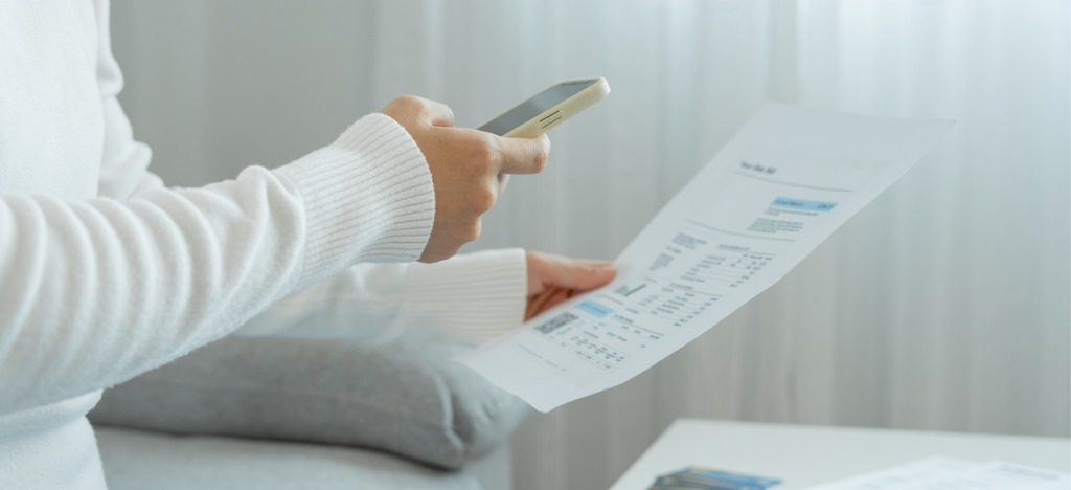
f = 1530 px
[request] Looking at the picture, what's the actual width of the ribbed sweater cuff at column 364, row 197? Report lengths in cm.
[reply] 9.2 cm
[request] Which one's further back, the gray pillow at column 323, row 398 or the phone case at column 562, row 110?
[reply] The gray pillow
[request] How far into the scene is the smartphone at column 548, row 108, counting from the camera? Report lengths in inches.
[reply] 33.9 in
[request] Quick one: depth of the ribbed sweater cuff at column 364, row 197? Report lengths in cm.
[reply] 76.1 cm
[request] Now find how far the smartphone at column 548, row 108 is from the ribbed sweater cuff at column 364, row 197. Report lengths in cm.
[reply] 14.7 cm
